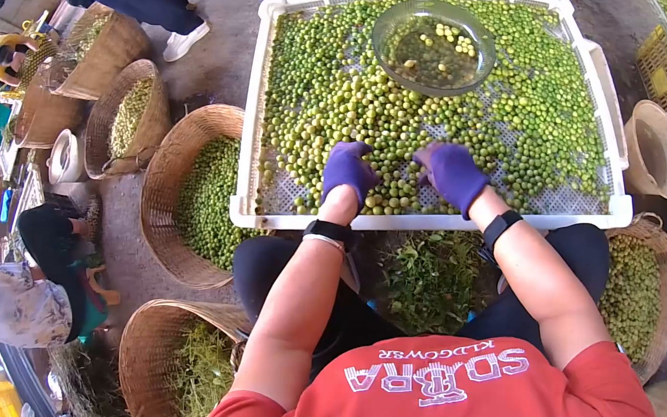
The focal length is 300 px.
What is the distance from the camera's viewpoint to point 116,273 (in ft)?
3.587

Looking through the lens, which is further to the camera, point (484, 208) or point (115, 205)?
point (115, 205)

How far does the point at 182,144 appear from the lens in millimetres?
938

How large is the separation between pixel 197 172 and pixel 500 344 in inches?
39.37

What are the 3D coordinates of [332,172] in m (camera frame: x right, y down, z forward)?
(-0.002, -0.055, 0.457)

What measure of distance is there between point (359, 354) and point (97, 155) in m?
1.413

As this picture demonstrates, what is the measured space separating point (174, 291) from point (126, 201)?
1.679 feet

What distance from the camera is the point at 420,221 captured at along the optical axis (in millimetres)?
497

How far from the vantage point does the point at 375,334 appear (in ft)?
1.655

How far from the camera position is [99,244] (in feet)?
3.782

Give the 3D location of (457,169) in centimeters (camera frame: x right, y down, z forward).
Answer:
(18.2, -5.8, 41.6)

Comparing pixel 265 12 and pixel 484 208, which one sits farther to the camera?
pixel 265 12

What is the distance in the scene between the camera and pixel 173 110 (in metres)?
1.133

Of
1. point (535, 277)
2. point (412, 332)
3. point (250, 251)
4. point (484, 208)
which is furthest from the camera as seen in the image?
point (412, 332)

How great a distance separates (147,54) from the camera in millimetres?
1159

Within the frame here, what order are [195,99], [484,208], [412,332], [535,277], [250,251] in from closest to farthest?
1. [535,277]
2. [484,208]
3. [250,251]
4. [412,332]
5. [195,99]

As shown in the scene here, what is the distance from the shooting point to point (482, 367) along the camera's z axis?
0.227 metres

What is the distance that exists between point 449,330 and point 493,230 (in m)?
0.523

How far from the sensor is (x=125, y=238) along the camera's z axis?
3.572 feet

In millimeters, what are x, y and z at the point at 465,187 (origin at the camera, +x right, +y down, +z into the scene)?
(190, -31, 404)

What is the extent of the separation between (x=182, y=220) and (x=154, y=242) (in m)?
0.136

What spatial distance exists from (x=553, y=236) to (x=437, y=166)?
227mm

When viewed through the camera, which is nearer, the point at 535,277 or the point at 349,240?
the point at 535,277
